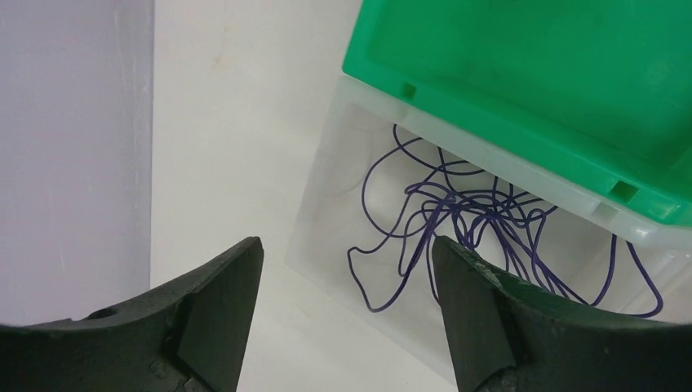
Prompt: what depth is the spot at (474, 111) at
(A) 14 cm (B) 7 cm
Response: A

Prompt: what depth is the spot at (301, 106) at
(A) 28 cm (B) 50 cm (C) 15 cm
Response: A

Prompt: what depth is the spot at (612, 295) at
(A) 12 cm (B) 20 cm
Response: B

Prompt: what depth is the spot at (188, 107) at
(A) 51 cm (B) 23 cm (C) 34 cm (D) 16 cm
Response: C

Prompt: what depth is the spot at (441, 96) at
(A) 25 cm (B) 15 cm (C) 9 cm
Response: B

Prompt: what depth is the spot at (7, 261) at
(A) 34 cm (B) 71 cm (C) 16 cm (D) 8 cm
Response: A

Prompt: How far do you reckon the spot at (220, 180) is from the spot at (7, 261)?
(A) 22 cm (B) 13 cm (C) 38 cm (D) 7 cm
Response: A

Prompt: Depth reading at the spot at (220, 180)?
(A) 35 cm (B) 8 cm (C) 17 cm
Response: A

